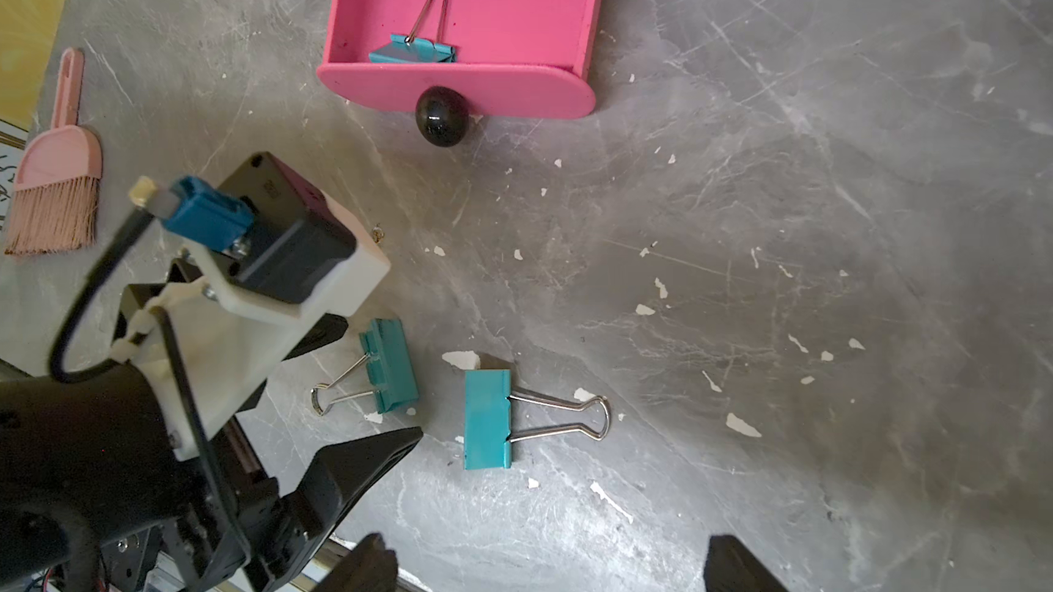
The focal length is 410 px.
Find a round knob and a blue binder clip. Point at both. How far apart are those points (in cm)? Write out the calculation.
Round knob: at (442, 109), depth ≈ 23.5 cm
Blue binder clip: at (491, 394), depth ≈ 23.1 cm
Difference in the image plane ≈ 15.3 cm
Depth difference = 23.5 - 23.1 = 0.4 cm
Straight-line distance = sqrt(difference in the image plane^2 + depth difference^2) = sqrt(15.3^2 + 0.4^2) = 15.3 cm
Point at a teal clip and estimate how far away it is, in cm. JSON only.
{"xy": [385, 343], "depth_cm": 25.6}
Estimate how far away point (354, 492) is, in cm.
16.4
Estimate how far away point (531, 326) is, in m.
0.24
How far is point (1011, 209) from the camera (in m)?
0.18
